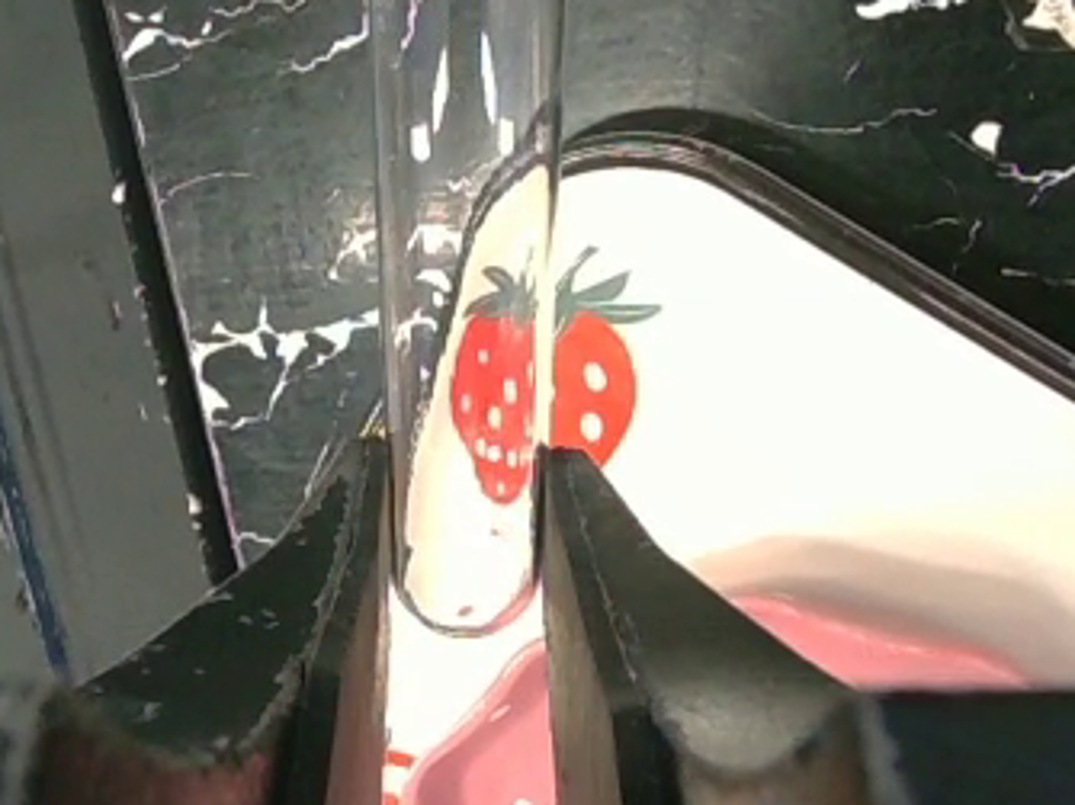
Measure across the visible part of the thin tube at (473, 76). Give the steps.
True size ≈ 1.6 cm
Endpoints: (377, 76), (556, 76)
Size in the image = 556 − 377 = 179 px
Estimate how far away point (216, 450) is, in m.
0.333
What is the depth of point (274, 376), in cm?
32.1
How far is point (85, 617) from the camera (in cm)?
36.0
